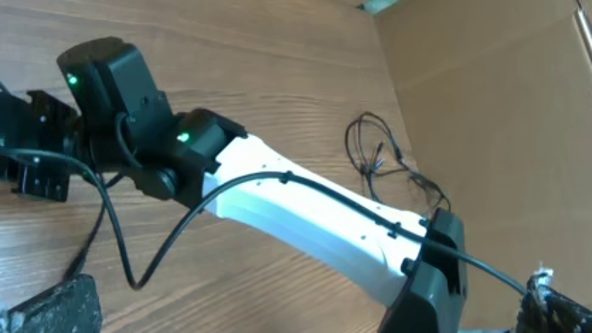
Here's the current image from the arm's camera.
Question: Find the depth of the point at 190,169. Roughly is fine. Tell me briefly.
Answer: 38 centimeters.

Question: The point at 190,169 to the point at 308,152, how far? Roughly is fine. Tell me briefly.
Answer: Roughly 50 centimeters.

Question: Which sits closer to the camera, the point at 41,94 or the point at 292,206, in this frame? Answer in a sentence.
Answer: The point at 292,206 sits closer.

